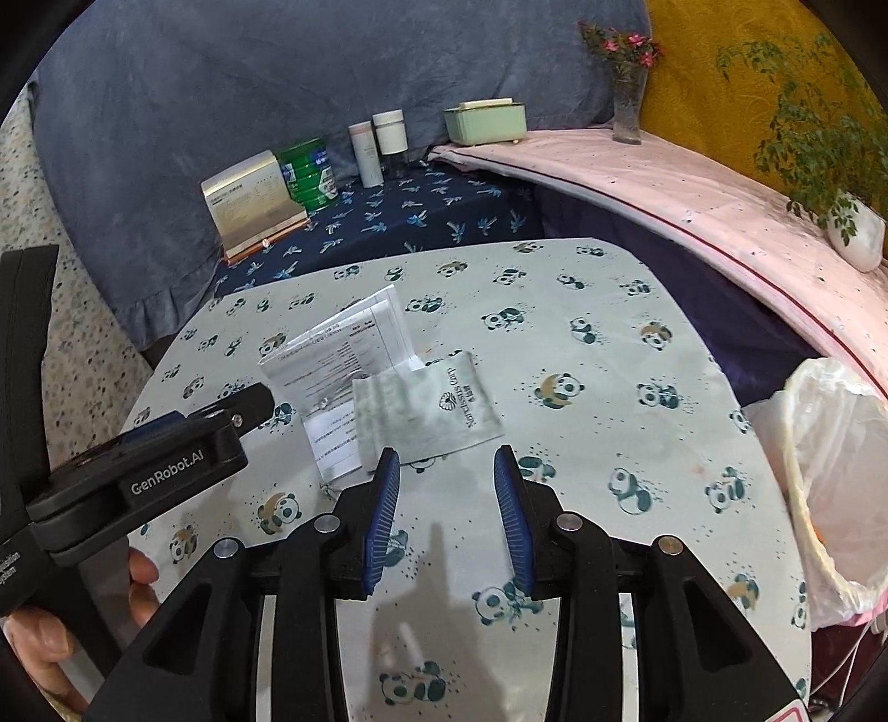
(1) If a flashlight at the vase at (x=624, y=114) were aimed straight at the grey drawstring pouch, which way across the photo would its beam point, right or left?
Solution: left
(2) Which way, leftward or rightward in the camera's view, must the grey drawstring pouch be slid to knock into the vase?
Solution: rightward
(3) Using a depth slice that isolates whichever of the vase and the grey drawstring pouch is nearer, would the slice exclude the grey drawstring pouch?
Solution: no
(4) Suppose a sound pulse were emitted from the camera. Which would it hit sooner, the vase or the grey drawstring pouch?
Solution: the grey drawstring pouch
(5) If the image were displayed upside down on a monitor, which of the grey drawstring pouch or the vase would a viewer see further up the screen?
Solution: the grey drawstring pouch
